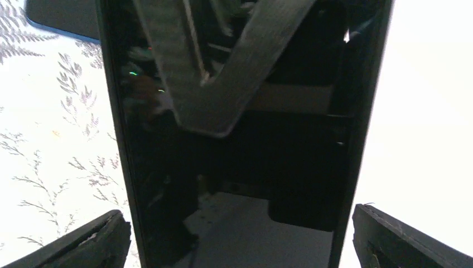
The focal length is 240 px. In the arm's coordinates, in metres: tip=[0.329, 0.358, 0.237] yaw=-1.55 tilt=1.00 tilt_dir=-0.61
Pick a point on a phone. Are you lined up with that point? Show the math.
Phone: pixel (64, 17)
Going straight down, the gripper lands at: (242, 221)
Error right in the image ≈ -0.077 m
Error up in the image ≈ 0.210 m
Image right, in the arm's axes = (cos(yaw), sin(yaw)) = (cos(-1.55), sin(-1.55)) = (0.021, -1.000)
Image up, in the arm's axes = (-sin(yaw), cos(yaw)) = (1.000, 0.021)
Move = error right × image right + error up × image up = -0.077 × (0.021, -1.000) + 0.210 × (1.000, 0.021) = (0.208, 0.081) m
New position = tip + move = (0.329, 0.358) + (0.208, 0.081) = (0.537, 0.439) m
Length of the move = √(0.208² + 0.081²) = 0.223 m
Lined up (within 0.02 m)? 0.223 ≥ 0.02, so no
